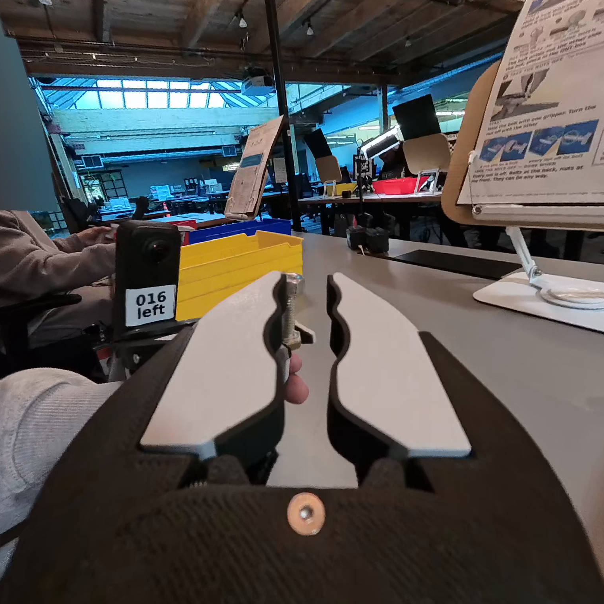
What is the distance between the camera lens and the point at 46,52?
4.43 meters

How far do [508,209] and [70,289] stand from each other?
1.02m

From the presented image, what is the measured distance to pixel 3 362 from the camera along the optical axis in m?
0.95

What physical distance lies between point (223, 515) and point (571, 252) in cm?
235.0

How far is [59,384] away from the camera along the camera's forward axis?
10.04 inches

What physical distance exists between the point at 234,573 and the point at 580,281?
642 mm

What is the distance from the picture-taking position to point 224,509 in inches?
2.04

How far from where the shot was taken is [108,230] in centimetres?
124.1

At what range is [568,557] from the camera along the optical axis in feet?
0.16

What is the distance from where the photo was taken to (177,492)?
0.06 m

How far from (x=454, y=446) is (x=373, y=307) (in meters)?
0.05

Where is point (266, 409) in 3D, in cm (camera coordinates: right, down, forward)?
(-0.8, 2.4, 7.2)

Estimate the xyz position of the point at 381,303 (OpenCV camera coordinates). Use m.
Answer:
(0.027, 0.000, 0.108)

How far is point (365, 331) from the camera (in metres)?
0.10

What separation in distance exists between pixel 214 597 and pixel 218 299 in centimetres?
49.8

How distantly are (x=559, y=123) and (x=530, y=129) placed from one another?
0.03 meters

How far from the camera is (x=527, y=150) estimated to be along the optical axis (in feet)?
1.27

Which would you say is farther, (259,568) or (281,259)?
(281,259)

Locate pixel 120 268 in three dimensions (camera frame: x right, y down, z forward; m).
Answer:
(-0.135, -0.026, 0.240)
